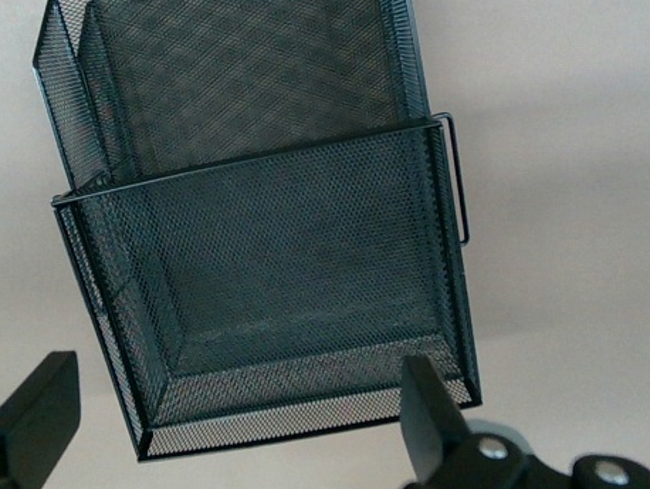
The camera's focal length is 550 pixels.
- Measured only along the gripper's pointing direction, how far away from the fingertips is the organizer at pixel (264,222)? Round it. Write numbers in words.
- Thirty-three centimetres.
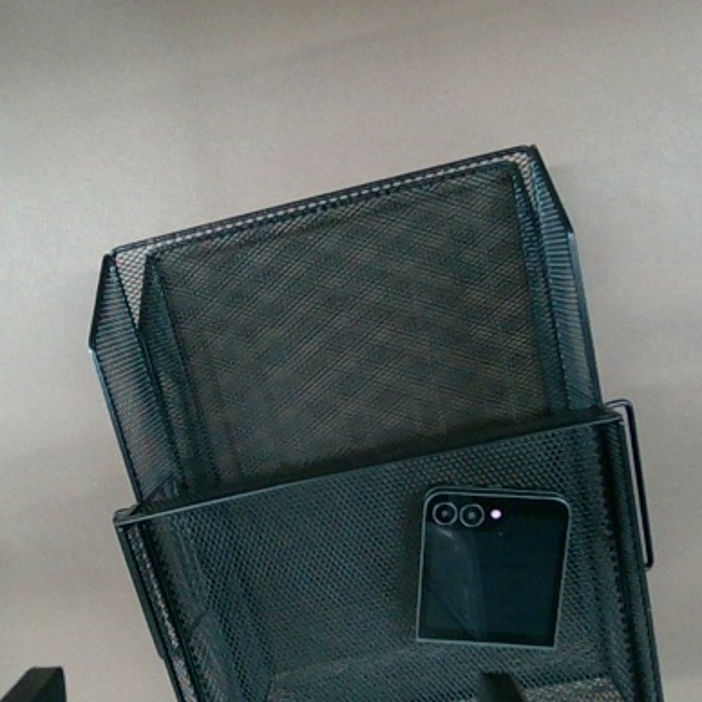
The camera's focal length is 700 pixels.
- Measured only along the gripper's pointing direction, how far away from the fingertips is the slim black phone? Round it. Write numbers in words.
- Eighteen centimetres.
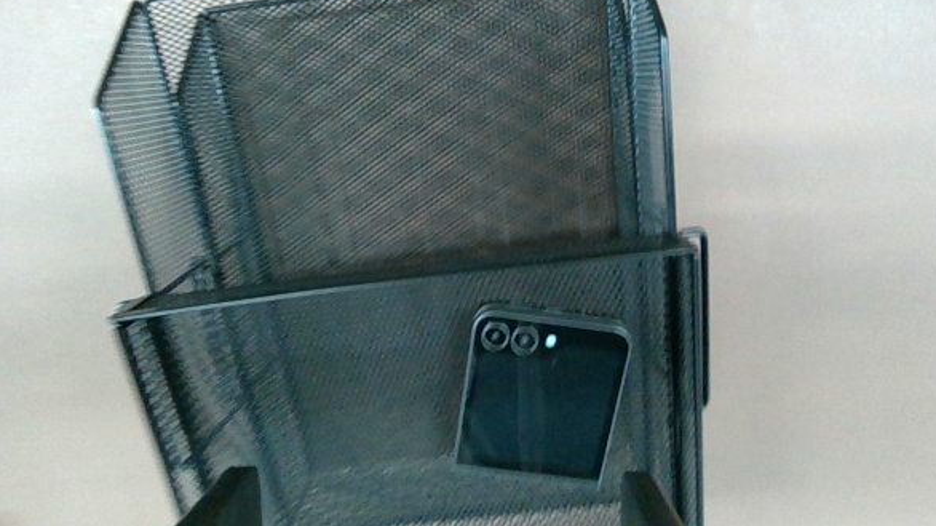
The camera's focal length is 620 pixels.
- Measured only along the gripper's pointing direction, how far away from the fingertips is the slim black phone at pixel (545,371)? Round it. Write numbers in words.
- Twelve centimetres.
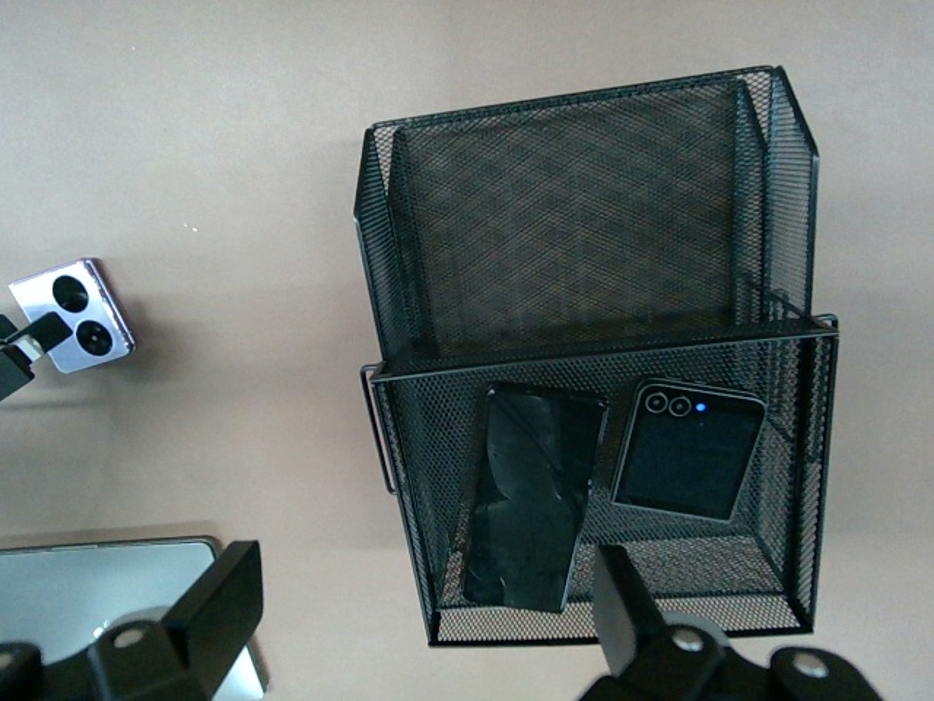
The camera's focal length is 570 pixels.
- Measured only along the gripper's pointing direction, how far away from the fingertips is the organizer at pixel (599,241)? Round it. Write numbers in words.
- Twenty-eight centimetres.
